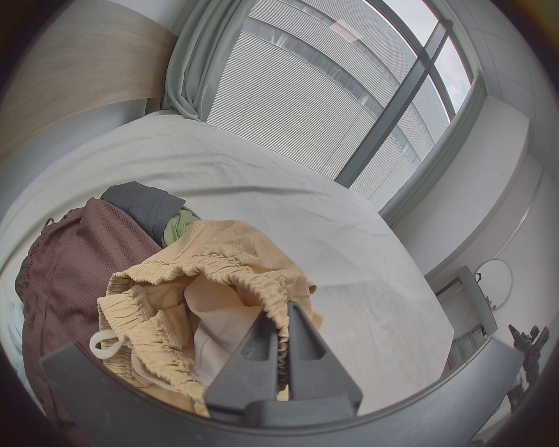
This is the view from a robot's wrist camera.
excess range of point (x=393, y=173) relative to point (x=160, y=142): 93.3 cm
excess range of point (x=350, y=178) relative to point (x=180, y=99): 69.2 cm
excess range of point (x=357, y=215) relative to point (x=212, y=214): 53.5 cm
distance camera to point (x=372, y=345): 24.9 cm
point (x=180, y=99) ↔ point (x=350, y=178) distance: 143.9 cm
